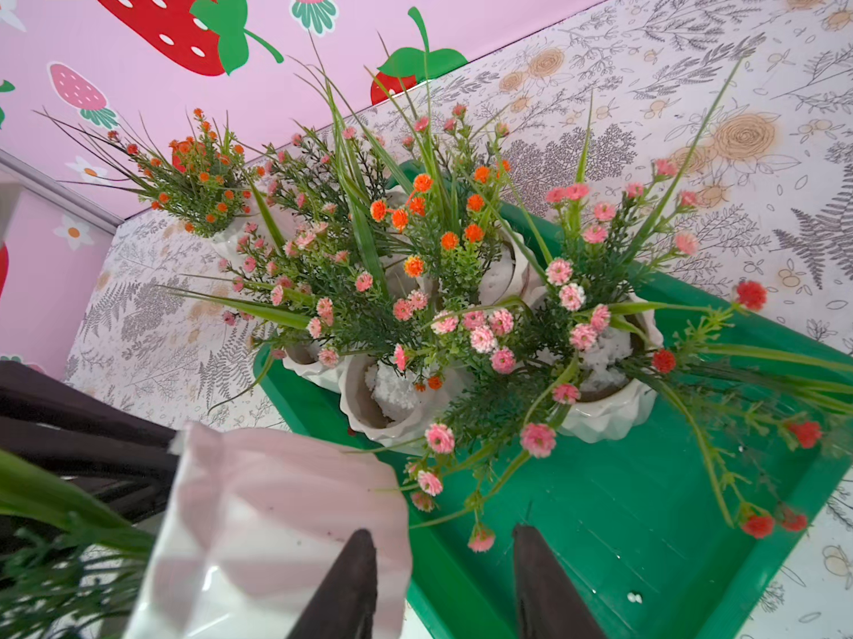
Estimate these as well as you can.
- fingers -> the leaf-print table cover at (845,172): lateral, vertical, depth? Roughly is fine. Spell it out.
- Twenty-eight centimetres to the right; six centimetres up; twenty-three centimetres forward.
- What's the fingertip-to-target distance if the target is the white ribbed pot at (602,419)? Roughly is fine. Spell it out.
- Sixteen centimetres.
